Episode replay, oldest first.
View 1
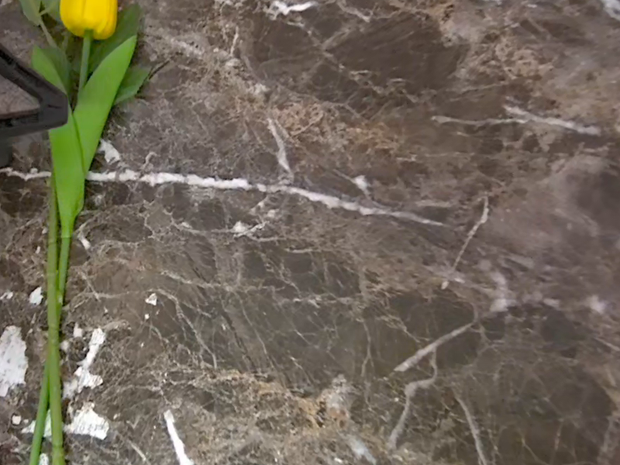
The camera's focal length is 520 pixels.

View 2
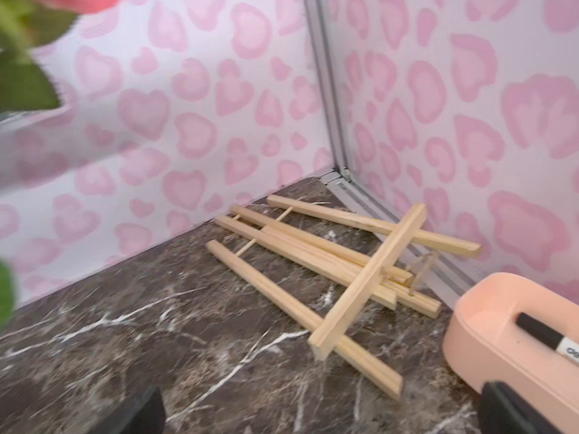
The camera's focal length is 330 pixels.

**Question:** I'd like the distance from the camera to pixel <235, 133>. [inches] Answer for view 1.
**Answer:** 12.3 in

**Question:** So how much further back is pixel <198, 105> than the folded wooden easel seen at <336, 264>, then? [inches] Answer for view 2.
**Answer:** 5.9 in

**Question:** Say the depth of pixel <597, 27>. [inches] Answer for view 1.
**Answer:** 13.1 in

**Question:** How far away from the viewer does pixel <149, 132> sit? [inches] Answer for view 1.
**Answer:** 12.2 in

